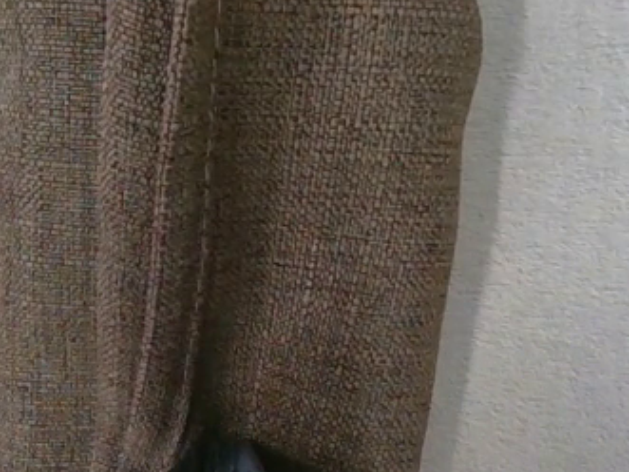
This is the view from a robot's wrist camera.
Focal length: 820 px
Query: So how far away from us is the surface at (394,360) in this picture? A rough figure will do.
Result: 0.13 metres.
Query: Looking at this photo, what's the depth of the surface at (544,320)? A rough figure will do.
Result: 0.14 metres.
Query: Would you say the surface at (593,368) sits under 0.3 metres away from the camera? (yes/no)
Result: Yes.
